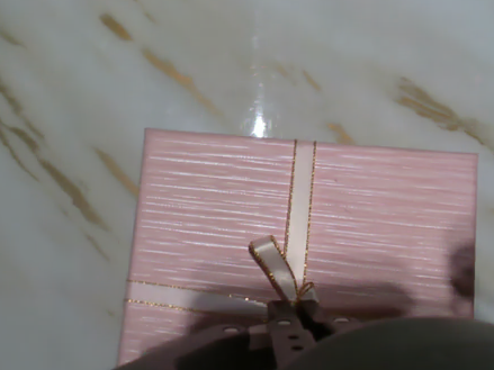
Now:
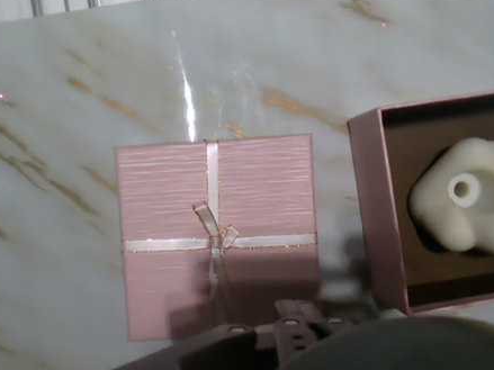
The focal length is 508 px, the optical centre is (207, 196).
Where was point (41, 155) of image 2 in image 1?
[39, 122]
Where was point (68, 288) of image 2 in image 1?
[34, 334]
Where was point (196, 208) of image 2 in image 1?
[256, 247]
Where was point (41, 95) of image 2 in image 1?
[58, 34]
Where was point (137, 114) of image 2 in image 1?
[195, 85]
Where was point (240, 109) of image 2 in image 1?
[354, 104]
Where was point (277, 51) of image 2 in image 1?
[428, 26]
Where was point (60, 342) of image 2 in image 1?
out of view
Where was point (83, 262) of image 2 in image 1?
[67, 297]
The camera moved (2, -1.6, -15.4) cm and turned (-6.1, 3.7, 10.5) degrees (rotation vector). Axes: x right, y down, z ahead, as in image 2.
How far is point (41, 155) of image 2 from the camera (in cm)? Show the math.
Match in image 1: (39, 122)
Lens distortion: small
With the camera's turn undone = (39, 122) rotated by (6.1, -3.7, -10.5) degrees = (-18, 100)
Shift in x = -18 - 41 = -59 px
Pixels from centre = -18 - 207 = -225 px
Depth = (focal length · move right - pixels from centre · move ahead) / shift = (508 · 2 - (-225) · (-15.4)) / (-59) = (1016 - 3465) / (-59) = -2449 / (-59) = 41.5 cm
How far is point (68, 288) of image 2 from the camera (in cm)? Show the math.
Match in image 1: (34, 334)
Lens distortion: small
With the camera's turn undone = (34, 334) rotated by (6.1, -3.7, -10.5) degrees = (25, 312)
Shift in x = 25 - 68 = -43 px
Pixels from centre = 25 - 207 = -182 px
Depth = (focal length · move right - pixels from centre · move ahead) / shift = (508 · 2 - (-182) · (-15.4)) / (-43) = (1016 - 2802.8) / (-43) = -1786.8 / (-43) = 41.6 cm
